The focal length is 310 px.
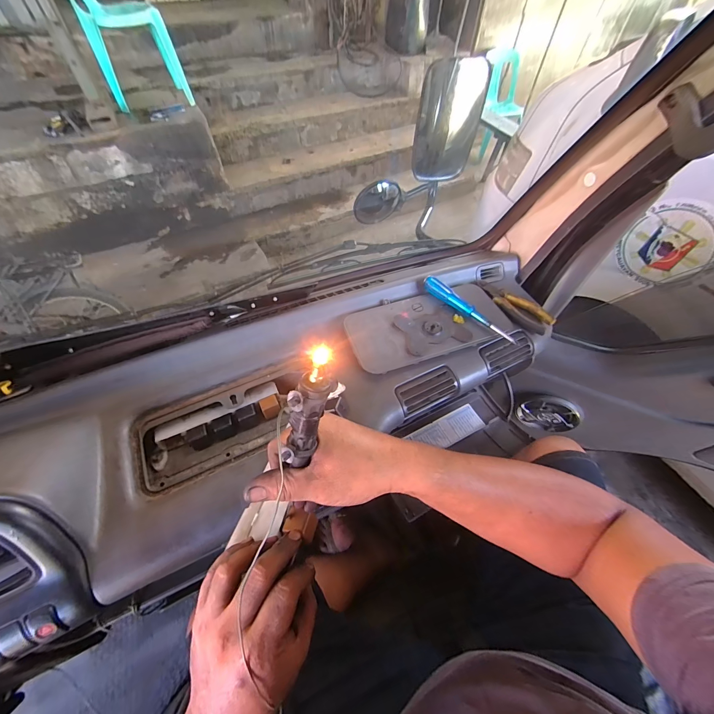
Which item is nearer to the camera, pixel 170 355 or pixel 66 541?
pixel 66 541

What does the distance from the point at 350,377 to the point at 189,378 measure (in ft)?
0.869

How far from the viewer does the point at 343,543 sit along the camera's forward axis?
2.744 ft

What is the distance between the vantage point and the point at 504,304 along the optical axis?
23.07 inches

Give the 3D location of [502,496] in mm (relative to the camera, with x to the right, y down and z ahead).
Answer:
(135, 130, 293)

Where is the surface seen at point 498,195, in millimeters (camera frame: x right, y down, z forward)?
(773, -881, 1719)

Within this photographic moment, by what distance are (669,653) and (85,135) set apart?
2831mm

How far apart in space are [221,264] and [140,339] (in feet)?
6.472

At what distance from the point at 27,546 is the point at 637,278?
1.841m

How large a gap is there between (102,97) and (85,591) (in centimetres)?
272.6

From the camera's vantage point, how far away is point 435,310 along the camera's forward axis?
0.575 m

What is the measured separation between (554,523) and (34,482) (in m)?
0.569

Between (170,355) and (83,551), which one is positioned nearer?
(83,551)

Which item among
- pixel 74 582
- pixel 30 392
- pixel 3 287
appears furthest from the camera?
pixel 3 287

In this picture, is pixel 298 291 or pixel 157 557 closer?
pixel 157 557

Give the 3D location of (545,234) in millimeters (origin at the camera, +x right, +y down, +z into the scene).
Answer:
(361, -236, 604)

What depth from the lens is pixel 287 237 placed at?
251.7 centimetres

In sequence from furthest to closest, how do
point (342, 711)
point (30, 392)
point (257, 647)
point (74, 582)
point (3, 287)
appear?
point (3, 287), point (30, 392), point (342, 711), point (74, 582), point (257, 647)

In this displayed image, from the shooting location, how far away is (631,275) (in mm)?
1307

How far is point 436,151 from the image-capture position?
1.025 m

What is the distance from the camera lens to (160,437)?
1.594 feet

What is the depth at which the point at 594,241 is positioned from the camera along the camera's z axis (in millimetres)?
605

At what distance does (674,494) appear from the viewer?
153.1 centimetres
